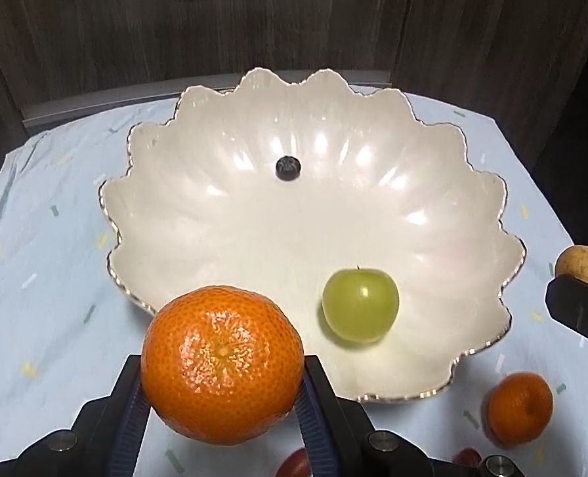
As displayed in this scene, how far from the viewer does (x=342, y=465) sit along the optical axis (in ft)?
0.22

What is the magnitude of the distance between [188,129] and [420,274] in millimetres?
214

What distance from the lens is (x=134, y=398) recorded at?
0.280 ft

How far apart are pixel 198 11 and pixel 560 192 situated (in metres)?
0.77

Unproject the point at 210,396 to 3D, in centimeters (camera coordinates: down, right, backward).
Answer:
(3.7, -1.8, -8.7)

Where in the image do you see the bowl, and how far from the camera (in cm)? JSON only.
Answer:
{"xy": [423, 299], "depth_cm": 28.0}

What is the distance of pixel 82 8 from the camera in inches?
15.91

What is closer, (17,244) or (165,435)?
(165,435)

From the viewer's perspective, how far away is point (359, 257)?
30.4 centimetres

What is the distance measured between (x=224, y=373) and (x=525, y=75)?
0.80 m

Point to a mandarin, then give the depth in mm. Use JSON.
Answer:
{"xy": [220, 363], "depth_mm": 92}

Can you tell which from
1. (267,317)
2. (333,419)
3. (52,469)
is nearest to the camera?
(52,469)

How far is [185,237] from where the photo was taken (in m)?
0.29

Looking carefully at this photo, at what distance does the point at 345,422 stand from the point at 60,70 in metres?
0.58

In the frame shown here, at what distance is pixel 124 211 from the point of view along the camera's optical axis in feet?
0.80

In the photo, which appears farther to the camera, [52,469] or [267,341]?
[267,341]

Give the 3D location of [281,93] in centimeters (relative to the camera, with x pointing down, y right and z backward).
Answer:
(-12.8, -0.7, -34.2)

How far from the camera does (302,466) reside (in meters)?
0.20

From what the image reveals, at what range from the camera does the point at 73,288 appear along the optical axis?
0.854 feet
